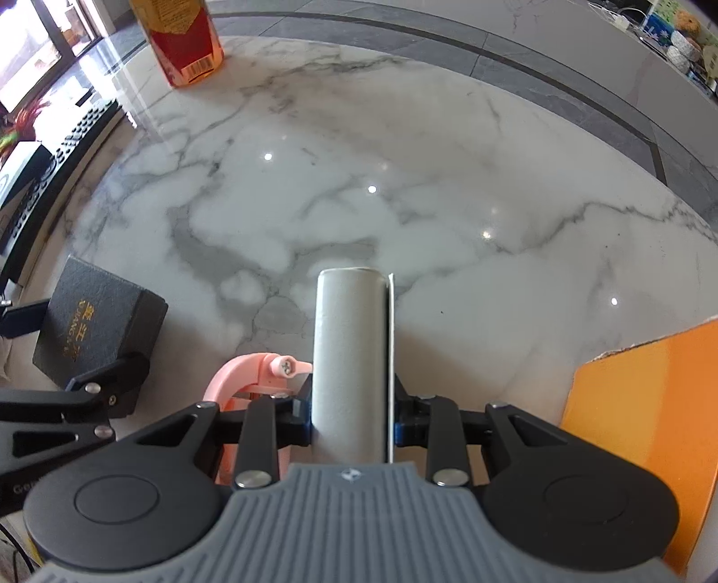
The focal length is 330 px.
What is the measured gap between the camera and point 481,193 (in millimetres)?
206

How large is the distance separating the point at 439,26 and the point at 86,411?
146.5 centimetres

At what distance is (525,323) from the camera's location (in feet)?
0.586

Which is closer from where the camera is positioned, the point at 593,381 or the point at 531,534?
the point at 531,534

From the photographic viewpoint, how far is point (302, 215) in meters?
0.202

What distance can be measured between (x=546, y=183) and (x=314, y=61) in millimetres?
233

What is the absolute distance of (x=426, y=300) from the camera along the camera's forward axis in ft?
0.603

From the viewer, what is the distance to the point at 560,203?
0.672 ft

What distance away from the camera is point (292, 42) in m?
0.273

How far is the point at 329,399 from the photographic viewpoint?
99 mm

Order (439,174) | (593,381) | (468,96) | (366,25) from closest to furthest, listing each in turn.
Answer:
(593,381), (439,174), (468,96), (366,25)

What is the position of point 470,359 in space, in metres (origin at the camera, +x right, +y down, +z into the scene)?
(0.063, 0.031, 0.173)

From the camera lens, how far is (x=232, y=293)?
18.7cm

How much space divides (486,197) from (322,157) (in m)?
0.114

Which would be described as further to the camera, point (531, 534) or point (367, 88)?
point (367, 88)

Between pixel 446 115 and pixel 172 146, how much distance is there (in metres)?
0.224

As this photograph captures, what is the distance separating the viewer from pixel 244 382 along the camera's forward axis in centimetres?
13.5

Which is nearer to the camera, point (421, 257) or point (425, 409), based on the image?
point (425, 409)

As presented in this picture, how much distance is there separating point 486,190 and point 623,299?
12.8 centimetres

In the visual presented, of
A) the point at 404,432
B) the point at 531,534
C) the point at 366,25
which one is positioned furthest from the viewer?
the point at 366,25

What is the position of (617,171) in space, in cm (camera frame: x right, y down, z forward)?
(24.1, -12.0, 21.9)

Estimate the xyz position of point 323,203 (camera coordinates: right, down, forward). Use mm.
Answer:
(-19, -62, 204)

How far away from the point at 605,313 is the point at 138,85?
49.9 cm
